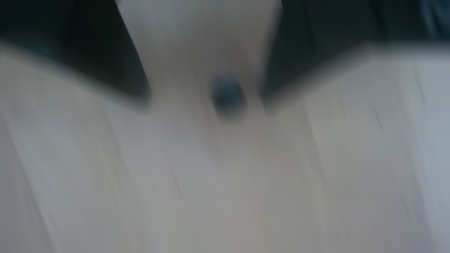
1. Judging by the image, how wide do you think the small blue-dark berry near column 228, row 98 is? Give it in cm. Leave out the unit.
1.5
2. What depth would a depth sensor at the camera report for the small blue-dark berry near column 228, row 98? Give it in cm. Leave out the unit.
10.1
